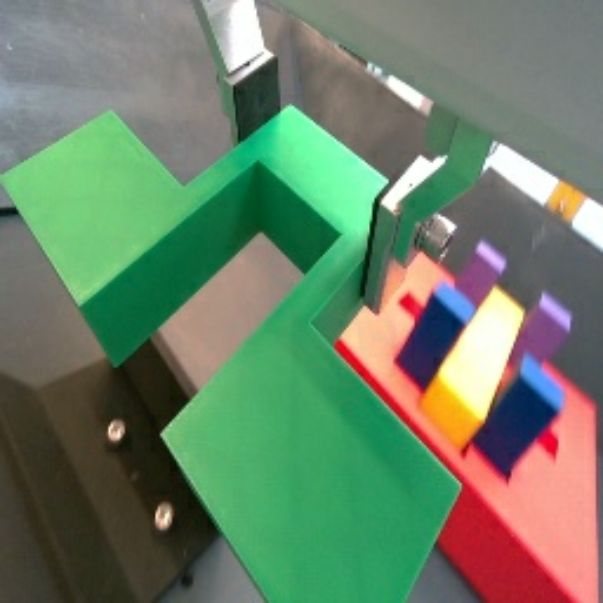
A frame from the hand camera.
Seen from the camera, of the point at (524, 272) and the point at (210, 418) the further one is the point at (524, 272).
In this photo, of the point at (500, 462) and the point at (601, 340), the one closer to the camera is the point at (500, 462).
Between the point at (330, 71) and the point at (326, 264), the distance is 21.4 in.
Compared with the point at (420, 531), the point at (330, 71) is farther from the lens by 19.9 in.
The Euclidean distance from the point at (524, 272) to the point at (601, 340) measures 3.9 in.
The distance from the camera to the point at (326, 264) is 4.7 in.
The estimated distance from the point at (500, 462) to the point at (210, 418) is 9.8 in.
